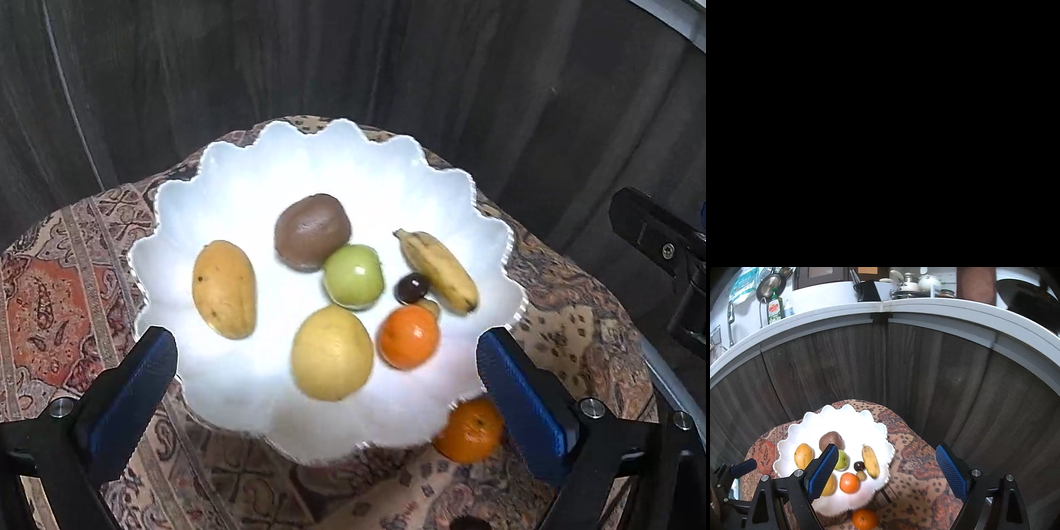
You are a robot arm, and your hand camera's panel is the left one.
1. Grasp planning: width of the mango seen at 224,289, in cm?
4.8cm wide.
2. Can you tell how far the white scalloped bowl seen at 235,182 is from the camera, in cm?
Maybe 32.0cm.
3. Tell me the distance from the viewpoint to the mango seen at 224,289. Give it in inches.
9.9in from the camera.
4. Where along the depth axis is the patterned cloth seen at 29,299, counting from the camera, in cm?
25.8cm or so.
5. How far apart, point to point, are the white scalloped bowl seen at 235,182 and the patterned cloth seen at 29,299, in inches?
roughly 9.1in
